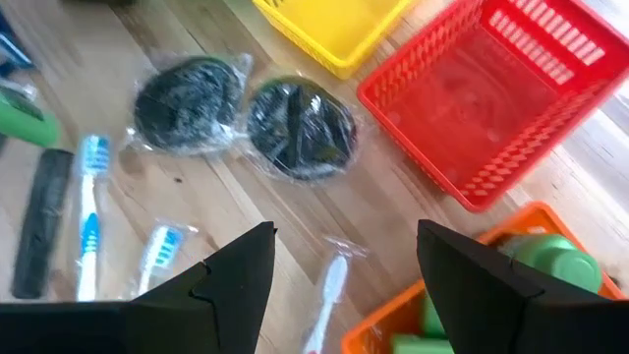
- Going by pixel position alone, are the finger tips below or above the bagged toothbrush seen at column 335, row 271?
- above
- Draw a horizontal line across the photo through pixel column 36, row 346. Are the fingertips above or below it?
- above
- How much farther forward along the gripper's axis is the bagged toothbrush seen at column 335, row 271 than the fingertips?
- ~3.9 inches
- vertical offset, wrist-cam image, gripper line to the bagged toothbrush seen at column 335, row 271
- 3.5 inches down
